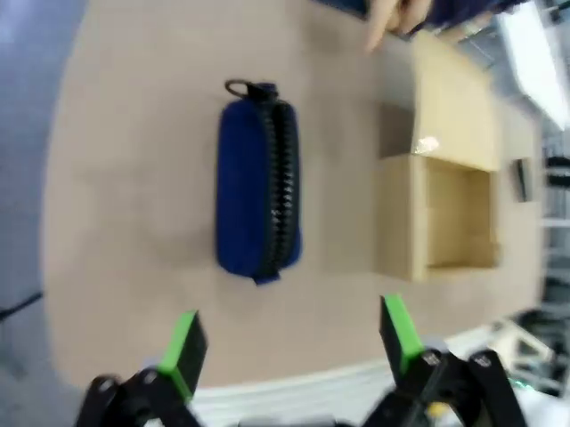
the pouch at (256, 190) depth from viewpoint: 33 cm.
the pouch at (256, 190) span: 22 cm.
